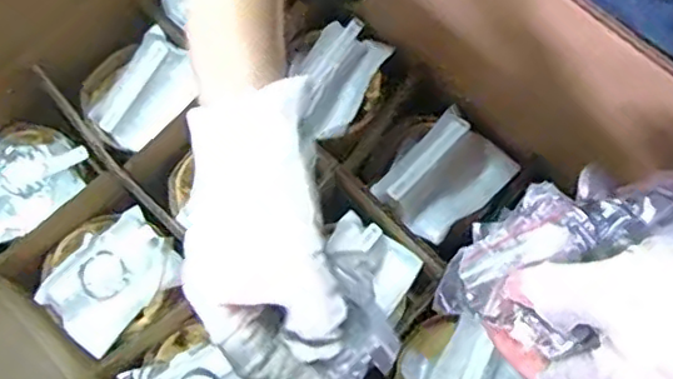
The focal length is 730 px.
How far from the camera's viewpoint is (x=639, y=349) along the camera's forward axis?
0.292 meters

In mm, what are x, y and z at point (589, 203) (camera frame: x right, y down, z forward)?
(110, 6, 316)

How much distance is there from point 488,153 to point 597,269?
25.7 centimetres

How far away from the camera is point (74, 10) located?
0.566m

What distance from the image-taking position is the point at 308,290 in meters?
0.317

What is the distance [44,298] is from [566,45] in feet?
1.268

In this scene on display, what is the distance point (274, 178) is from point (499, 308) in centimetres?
11.5

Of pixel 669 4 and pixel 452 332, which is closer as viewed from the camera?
pixel 669 4

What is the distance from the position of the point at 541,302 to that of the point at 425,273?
0.213m

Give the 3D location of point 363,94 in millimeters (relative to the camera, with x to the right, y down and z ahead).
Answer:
(21, -74, 563)

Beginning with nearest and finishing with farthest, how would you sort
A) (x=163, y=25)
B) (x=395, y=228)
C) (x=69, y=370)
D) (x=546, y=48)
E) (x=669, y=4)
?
(x=669, y=4)
(x=546, y=48)
(x=69, y=370)
(x=395, y=228)
(x=163, y=25)

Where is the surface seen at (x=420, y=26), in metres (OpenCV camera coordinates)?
(0.059, -0.114, 0.510)

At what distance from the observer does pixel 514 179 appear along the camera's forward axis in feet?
1.758

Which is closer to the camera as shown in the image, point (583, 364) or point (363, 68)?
point (583, 364)

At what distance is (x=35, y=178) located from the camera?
546 mm

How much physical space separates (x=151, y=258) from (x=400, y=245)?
178 millimetres

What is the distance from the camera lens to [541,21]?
1.272 feet

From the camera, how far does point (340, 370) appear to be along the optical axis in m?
0.323

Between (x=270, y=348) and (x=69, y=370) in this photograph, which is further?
(x=69, y=370)

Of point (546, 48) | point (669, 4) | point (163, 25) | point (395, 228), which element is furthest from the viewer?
point (163, 25)

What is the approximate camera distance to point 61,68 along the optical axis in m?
0.594

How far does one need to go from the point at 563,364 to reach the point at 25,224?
0.404 m

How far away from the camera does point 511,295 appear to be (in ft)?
1.055
